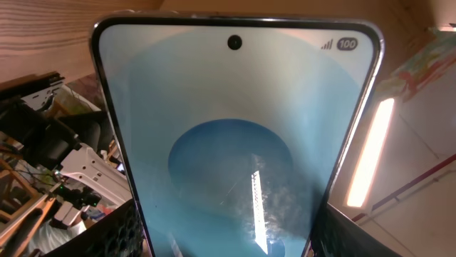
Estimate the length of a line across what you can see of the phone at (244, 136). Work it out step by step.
True span ≈ 6.8 cm
Edge pixels: (115, 135), (350, 138)
Span in the image = √((350 - 115)² + (138 - 135)²) = 235 px
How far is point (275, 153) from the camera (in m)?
0.069
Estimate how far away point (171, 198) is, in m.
0.080
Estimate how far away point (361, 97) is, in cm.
5.9
